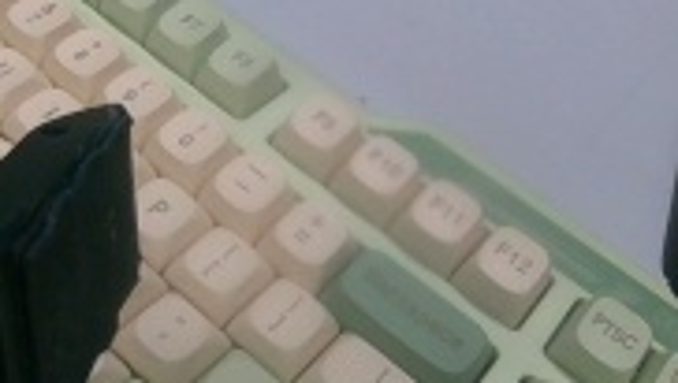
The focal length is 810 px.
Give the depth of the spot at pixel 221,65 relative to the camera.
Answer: 209 mm
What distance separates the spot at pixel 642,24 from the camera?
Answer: 344 mm
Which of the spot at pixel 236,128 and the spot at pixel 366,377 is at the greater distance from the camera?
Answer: the spot at pixel 236,128
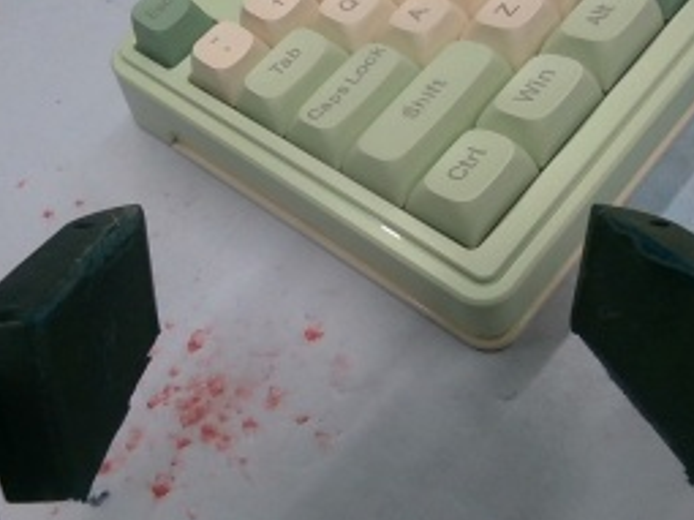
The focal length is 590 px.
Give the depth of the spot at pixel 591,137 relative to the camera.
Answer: 123 mm
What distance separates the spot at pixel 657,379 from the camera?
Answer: 84 mm
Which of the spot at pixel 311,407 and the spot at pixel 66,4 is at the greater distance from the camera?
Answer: the spot at pixel 66,4
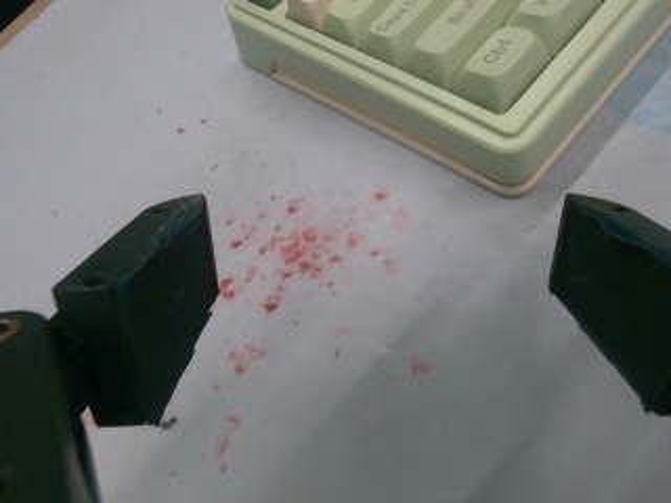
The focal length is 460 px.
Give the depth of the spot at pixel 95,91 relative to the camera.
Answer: 257 mm
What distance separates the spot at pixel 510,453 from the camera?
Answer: 102 mm
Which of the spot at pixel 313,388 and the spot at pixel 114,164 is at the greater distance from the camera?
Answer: the spot at pixel 114,164
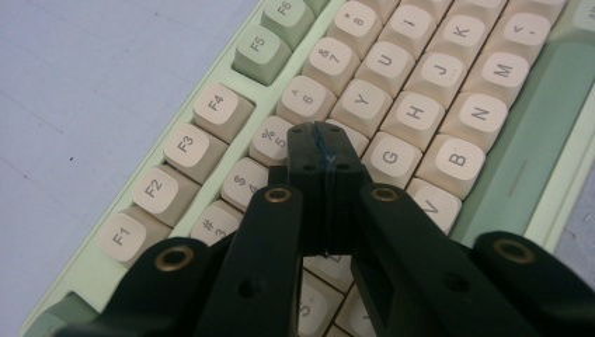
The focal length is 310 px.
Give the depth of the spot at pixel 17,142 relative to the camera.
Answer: 176 mm
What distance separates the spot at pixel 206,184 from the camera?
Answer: 113 mm
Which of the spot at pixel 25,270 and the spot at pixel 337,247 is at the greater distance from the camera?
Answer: the spot at pixel 25,270
